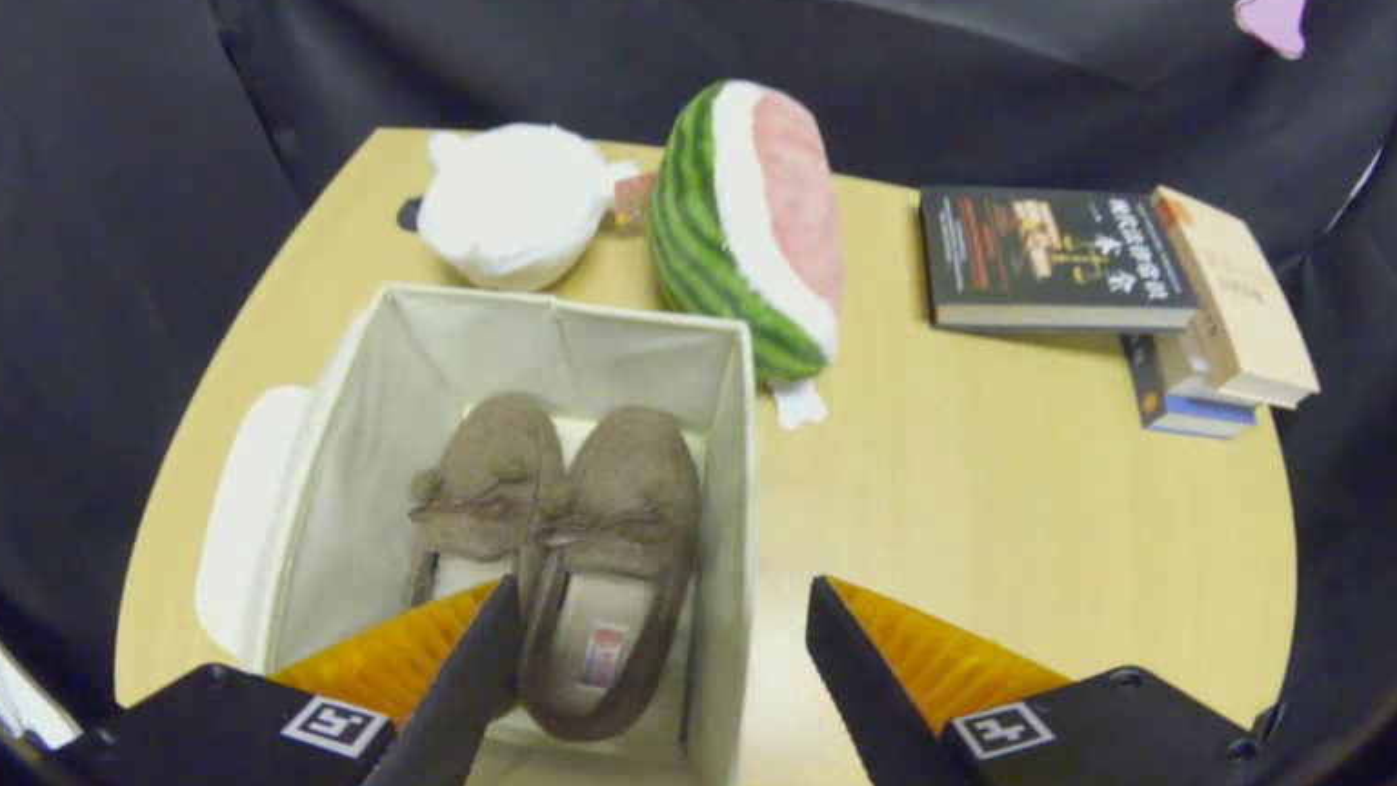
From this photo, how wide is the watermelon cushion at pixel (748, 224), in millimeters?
135 mm
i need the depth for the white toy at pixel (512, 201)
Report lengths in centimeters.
The camera is 42.4 cm from the white toy at pixel (512, 201).
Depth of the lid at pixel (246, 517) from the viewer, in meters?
The depth is 0.325 m.
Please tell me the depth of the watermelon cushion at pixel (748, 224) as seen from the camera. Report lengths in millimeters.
About 383 mm from the camera.
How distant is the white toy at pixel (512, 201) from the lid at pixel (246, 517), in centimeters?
Just about 35.3 cm.
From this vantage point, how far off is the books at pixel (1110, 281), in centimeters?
Around 43.4 cm.
